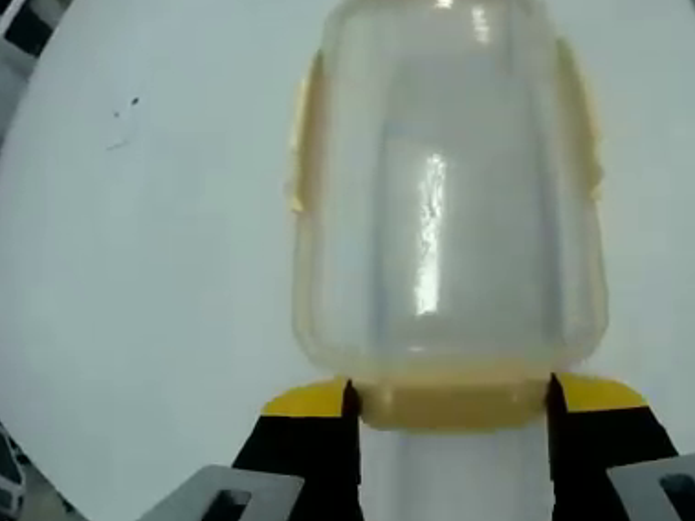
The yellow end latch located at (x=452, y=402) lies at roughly 117 millimeters from the camera.
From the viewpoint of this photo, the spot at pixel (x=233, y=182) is 298 millimeters away.
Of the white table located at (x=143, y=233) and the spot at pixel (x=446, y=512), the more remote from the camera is the white table located at (x=143, y=233).
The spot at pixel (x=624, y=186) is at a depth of 198 millimeters.
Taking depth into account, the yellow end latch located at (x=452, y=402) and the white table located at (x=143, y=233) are 313 millimeters apart.
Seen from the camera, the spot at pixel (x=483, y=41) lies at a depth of 177 millimeters.
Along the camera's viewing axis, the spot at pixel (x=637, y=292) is 186 millimeters out.
